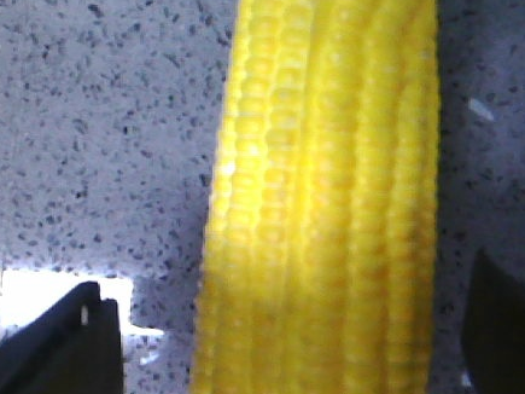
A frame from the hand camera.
Which ways, and how much each, should the gripper shift so its fingertips land on the corn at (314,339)? Give it in cm. Just the number. Count right and up and forward as positive.
Answer:
[0.4, -0.1, -0.4]
